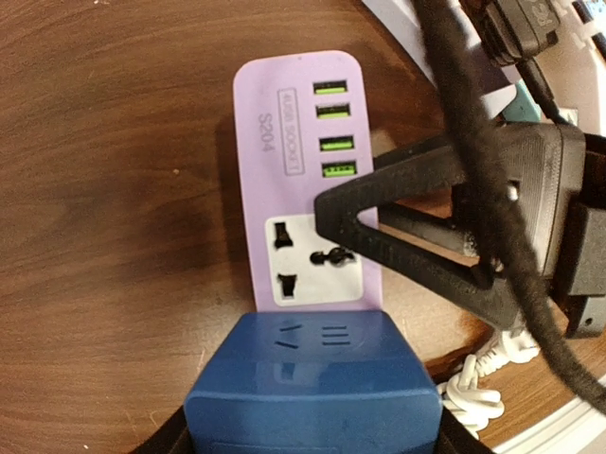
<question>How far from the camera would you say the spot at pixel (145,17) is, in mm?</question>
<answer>147</answer>
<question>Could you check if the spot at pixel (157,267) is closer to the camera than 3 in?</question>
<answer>No.</answer>
